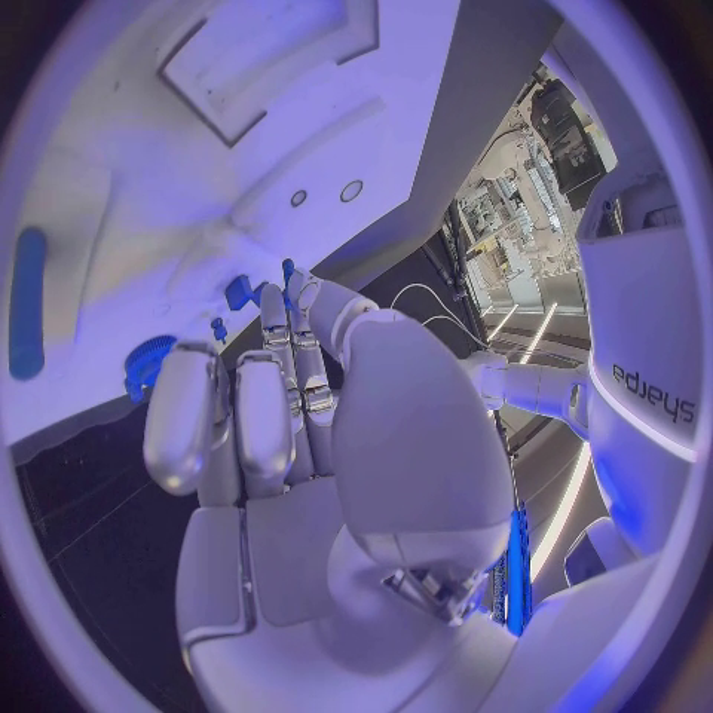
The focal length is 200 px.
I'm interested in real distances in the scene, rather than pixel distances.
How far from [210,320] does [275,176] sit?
157mm

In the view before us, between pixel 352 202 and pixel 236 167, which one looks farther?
pixel 352 202

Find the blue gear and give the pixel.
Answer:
(149, 367)

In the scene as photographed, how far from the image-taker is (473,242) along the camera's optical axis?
2.556 m

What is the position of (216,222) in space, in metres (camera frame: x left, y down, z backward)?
(0.083, -0.066, -0.098)

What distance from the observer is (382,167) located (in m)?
0.145

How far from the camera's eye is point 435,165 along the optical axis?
0.189 m

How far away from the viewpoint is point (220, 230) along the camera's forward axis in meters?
0.105

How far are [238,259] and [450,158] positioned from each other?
260mm

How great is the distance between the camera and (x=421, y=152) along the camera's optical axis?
152mm

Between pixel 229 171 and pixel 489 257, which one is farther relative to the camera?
pixel 489 257

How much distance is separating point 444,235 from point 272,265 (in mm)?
674

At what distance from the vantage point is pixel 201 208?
0.082 meters

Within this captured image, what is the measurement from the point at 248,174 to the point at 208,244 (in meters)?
0.049

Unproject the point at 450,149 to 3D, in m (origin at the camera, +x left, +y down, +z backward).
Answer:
(-0.117, -0.191, -0.167)

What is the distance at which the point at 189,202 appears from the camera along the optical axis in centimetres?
7.4

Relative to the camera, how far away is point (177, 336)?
16.7 centimetres

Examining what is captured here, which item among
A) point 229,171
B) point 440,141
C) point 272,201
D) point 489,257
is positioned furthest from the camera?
point 489,257
